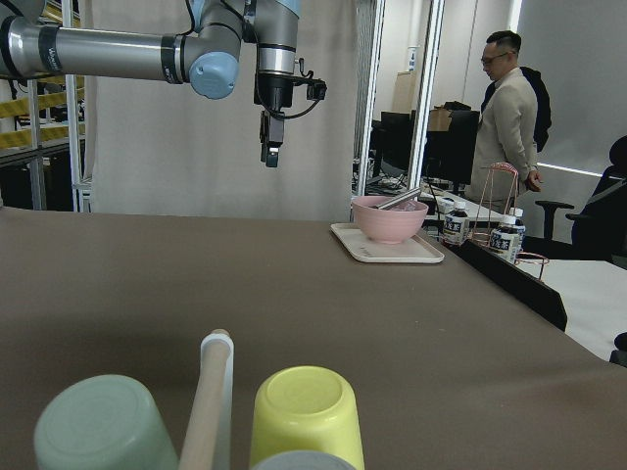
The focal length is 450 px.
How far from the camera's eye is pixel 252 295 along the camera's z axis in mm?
794

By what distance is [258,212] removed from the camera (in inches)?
75.41

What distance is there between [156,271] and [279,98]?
15.91 inches

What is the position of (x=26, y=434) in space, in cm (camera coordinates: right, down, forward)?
(-27.6, 19.3, 43.2)

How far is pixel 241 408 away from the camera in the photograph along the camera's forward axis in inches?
19.42

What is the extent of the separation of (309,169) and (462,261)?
0.989 metres

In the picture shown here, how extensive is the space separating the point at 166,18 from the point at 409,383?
162.8 cm

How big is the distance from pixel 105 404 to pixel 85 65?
25.83 inches

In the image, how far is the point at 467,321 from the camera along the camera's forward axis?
745 millimetres

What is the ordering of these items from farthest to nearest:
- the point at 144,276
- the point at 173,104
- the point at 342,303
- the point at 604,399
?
1. the point at 173,104
2. the point at 144,276
3. the point at 342,303
4. the point at 604,399

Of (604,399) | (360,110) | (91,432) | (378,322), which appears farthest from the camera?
(360,110)

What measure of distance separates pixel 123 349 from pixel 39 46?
48.3 centimetres

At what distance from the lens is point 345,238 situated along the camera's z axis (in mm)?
1164

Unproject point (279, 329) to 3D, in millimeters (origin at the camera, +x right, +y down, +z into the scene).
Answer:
(-52, 143, 676)

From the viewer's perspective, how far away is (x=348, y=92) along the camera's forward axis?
186.0cm

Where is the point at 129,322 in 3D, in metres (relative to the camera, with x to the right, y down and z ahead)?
(-0.271, 0.131, 0.665)

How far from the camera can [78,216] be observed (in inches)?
47.95

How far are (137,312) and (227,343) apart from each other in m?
0.476

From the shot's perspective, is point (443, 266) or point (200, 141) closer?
point (443, 266)

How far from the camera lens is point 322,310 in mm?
751

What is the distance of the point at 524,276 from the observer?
84.6cm

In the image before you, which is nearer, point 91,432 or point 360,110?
point 91,432

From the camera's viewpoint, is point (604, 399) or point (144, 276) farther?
point (144, 276)
